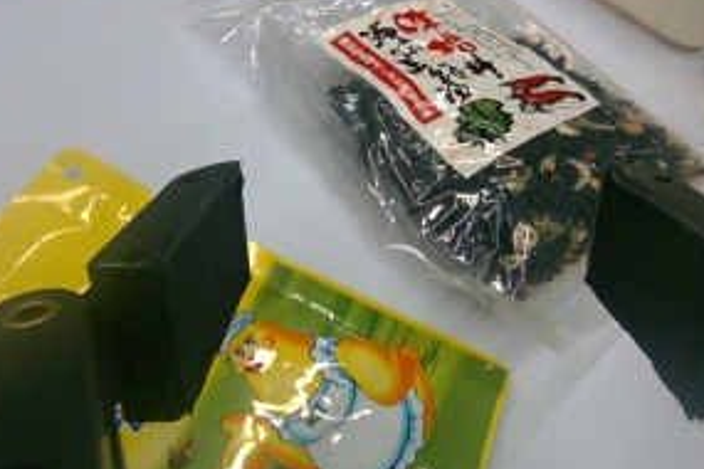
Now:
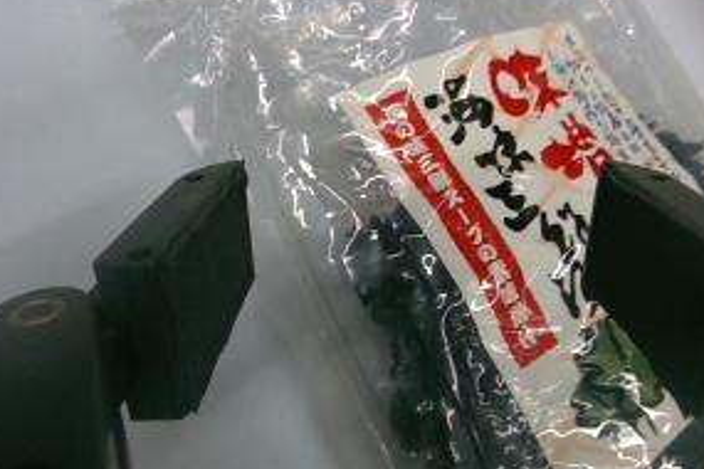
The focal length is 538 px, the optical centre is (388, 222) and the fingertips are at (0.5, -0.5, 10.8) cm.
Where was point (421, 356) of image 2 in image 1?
[368, 125]
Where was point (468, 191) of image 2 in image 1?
[386, 62]
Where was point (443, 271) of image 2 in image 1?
[375, 89]
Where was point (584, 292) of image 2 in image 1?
[457, 93]
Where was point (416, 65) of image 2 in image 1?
[352, 21]
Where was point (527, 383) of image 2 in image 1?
[428, 130]
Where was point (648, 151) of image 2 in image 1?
[501, 43]
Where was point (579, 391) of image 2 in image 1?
[457, 130]
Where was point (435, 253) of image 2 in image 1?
[370, 84]
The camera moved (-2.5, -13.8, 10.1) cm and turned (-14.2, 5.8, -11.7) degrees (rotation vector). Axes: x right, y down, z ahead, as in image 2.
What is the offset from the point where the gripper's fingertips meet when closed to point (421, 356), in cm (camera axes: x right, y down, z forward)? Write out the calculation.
Same point in image 1: (368, 125)
Lens distortion: small
Without the rotation = (368, 125) rotated by (14.2, -5.8, 11.7) degrees = (346, -31)
Disparity in y = -31 − 356 = -387 px
Pixels from centre = -31 − 222 = -253 px
Depth = (focal length × move down − pixels from centre × move ahead) ÷ disparity = (538 × (-13.8) − (-253) × 10.1) ÷ (-387) = (-7424.4 − (-2555.3)) ÷ (-387) = -4869.1 ÷ (-387) = 12.6 cm
Right of the camera = (x − centre x) × depth ÷ focal length = (421 − 388) × 12.6 ÷ 538 = 0.8 cm
Down from the camera = (y − centre y) × depth ÷ focal length = (356 − 222) × 12.6 ÷ 538 = 3.1 cm
From the fingertips = (right, down, depth) − fingertips = (0.8, 3.1, 12.6) − (0.5, -0.5, 10.8) = (0.3, 3.6, 1.8) cm
Between the fingers? no
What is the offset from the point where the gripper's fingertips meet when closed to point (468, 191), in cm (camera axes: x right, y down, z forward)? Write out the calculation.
Same point in image 1: (386, 62)
Lens distortion: small
Without the rotation = (386, 62) rotated by (14.2, -5.8, 11.7) degrees = (379, -100)
Disparity in y = -100 − 191 = -291 px
Pixels from centre = -100 − 222 = -322 px
Depth = (focal length × move down − pixels from centre × move ahead) ÷ disparity = (538 × (-13.8) − (-322) × 10.1) ÷ (-291) = (-7424.4 − (-3252.2)) ÷ (-291) = -4172.2 ÷ (-291) = 14.3 cm
Right of the camera = (x − centre x) × depth ÷ focal length = (468 − 388) × 14.3 ÷ 538 = 2.1 cm
Down from the camera = (y − centre y) × depth ÷ focal length = (191 − 222) × 14.3 ÷ 538 = -0.8 cm
From the fingertips = (right, down, depth) − fingertips = (2.1, -0.8, 14.3) − (0.5, -0.5, 10.8) = (1.6, -0.3, 3.5) cm
Between the fingers? no
